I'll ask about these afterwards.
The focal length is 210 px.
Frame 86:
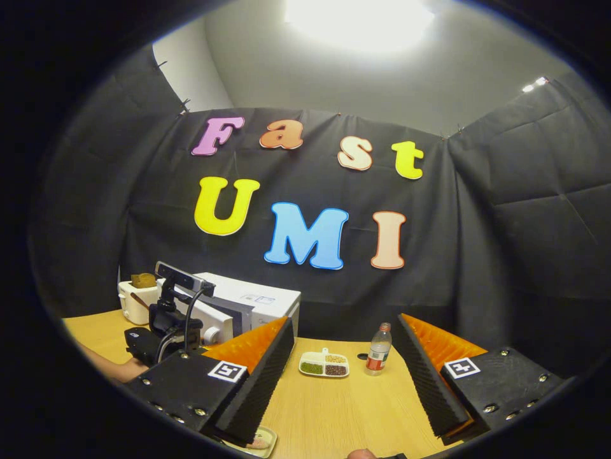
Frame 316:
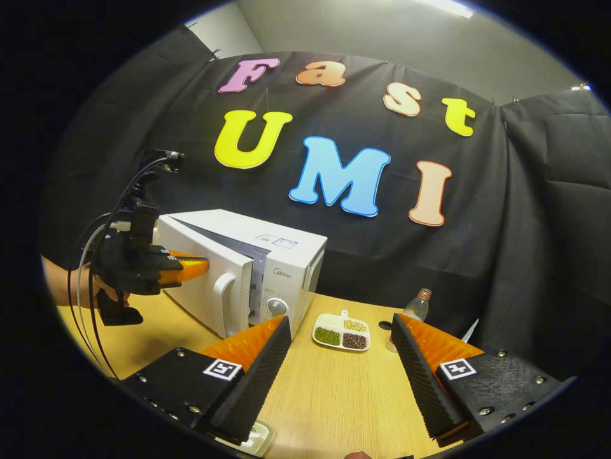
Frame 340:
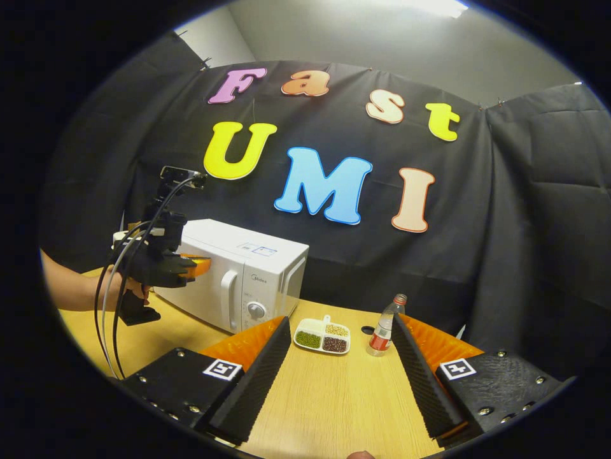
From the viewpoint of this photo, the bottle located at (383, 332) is 16.2 inches away.
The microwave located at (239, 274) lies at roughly 15.6 inches from the camera.
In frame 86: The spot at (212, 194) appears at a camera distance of 37.5 inches.
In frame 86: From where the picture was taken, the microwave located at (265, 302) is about 20.8 inches away.
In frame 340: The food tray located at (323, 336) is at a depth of 19.0 inches.
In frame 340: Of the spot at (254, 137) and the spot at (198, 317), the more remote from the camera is the spot at (254, 137).
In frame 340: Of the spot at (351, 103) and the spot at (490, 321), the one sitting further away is the spot at (351, 103).
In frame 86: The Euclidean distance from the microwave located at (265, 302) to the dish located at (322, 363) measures 11.4 inches.
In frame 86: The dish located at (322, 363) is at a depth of 19.9 inches.
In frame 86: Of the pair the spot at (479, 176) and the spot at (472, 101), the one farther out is the spot at (472, 101).
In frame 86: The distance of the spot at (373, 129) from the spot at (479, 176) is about 27.0 inches.
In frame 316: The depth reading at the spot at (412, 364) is 3.1 inches.
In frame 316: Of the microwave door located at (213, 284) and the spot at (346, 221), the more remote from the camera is the spot at (346, 221).
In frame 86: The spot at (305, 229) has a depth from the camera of 35.5 inches.
